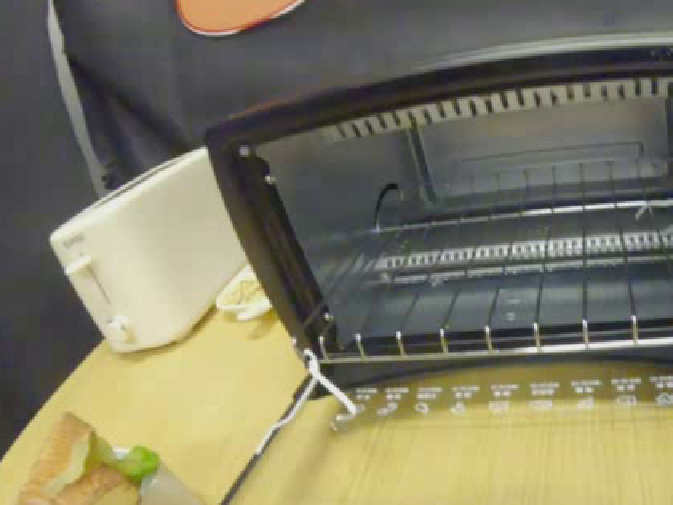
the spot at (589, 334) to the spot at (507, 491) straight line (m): 0.093
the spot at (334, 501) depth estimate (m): 0.230
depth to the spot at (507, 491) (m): 0.194
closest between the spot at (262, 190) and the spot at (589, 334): spot at (589, 334)
